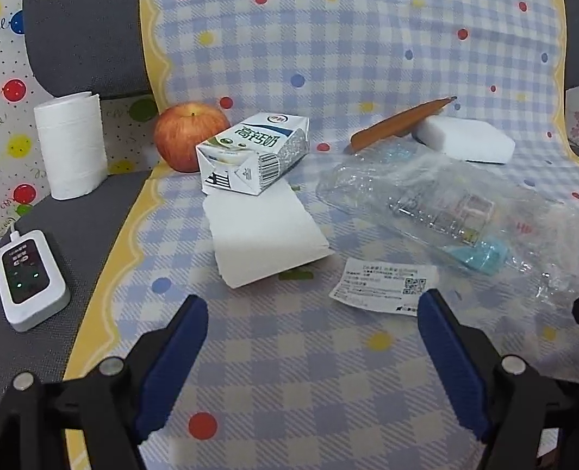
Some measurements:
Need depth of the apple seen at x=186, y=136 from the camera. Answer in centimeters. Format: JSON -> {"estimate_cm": 30.2}
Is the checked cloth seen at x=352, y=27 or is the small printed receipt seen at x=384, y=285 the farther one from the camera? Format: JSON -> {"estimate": "checked cloth"}
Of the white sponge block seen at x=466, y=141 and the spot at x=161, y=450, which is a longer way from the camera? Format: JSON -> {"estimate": "white sponge block seen at x=466, y=141"}
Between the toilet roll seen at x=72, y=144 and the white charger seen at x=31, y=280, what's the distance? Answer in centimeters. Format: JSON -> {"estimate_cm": 14.8}
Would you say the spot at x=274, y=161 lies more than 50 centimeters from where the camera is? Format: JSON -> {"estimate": false}
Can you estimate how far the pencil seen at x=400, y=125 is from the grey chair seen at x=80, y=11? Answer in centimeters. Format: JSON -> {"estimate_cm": 38.5}
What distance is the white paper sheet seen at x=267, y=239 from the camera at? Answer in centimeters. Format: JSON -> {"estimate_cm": 24.5}
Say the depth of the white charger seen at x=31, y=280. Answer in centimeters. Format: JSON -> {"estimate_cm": 19.9}
